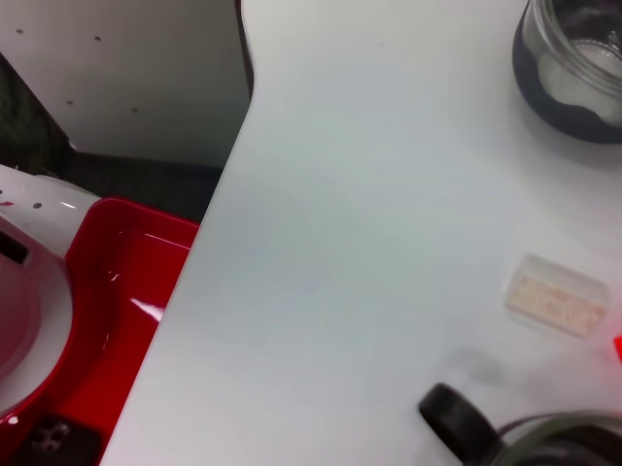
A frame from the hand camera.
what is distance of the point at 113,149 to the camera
I'd estimate 101.1 cm.

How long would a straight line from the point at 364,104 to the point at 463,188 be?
It comes to 5.6 cm.

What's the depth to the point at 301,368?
Around 22.1 cm.

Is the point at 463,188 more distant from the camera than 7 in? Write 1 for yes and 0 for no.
1

